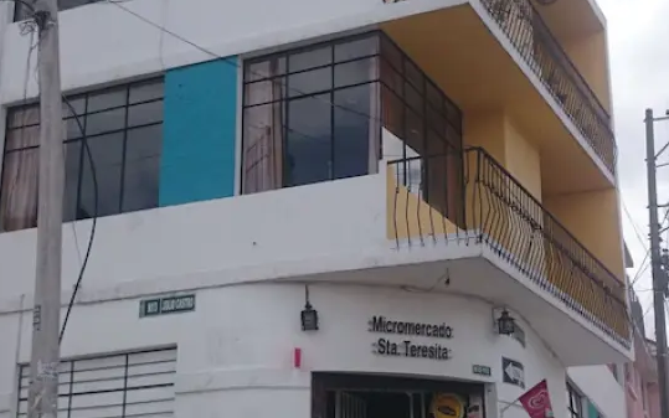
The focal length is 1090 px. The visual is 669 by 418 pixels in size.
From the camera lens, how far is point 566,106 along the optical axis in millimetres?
17378

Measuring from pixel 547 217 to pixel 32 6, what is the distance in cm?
874

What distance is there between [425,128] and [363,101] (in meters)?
1.45

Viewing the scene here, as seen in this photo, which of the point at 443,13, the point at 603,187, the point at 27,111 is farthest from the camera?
the point at 603,187

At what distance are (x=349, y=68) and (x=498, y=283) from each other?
3144 mm

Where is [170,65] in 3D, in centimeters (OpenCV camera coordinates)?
(-210, -184, 1394)

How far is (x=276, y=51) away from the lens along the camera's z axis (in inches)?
533

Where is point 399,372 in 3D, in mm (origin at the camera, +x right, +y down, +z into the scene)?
(747, 1896, 12567)

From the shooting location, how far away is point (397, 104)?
13415mm

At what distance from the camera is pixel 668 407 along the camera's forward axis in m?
22.7

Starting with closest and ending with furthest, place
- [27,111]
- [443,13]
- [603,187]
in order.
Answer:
[443,13]
[27,111]
[603,187]

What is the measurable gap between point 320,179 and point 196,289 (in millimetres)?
1958

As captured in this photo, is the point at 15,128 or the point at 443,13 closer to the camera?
the point at 443,13

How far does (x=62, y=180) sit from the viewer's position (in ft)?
34.8

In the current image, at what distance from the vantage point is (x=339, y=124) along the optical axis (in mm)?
13051

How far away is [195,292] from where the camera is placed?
12755 millimetres

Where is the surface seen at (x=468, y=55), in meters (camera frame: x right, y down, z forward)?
(1.70, -1.95, 13.75)

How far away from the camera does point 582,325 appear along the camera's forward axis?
15.5m

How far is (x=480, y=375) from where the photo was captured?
1325 cm

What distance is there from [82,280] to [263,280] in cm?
257

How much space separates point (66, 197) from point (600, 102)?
9.69m

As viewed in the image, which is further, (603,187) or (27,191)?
(603,187)

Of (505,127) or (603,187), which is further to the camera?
(603,187)
